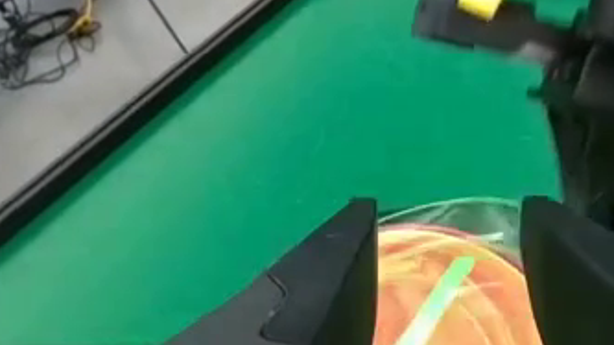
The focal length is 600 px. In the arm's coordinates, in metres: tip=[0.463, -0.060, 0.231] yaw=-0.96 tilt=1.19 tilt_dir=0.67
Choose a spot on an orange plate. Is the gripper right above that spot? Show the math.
Orange plate: pixel (423, 340)
Spot straight below the gripper: below the image
Offset right in the image ≈ -0.023 m
Offset up in the image ≈ 0.088 m
Image right, in the arm's axes = (cos(yaw), sin(yaw)) = (cos(-0.96), sin(-0.96)) = (0.574, -0.819)
Image up, in the arm's axes = (-sin(yaw), cos(yaw)) = (0.819, 0.574)
Move = offset right × image right + offset up × image up = -0.023 × (0.574, -0.819) + 0.088 × (0.819, 0.574) = (0.059, 0.069) m
New position = tip + move = (0.463, -0.060) + (0.059, 0.069) = (0.522, 0.009) m
Distance to move = √(0.059² + 0.069²) = 0.091 m
Lined up (within 0.02 m)? 0.091 ≥ 0.02, so no
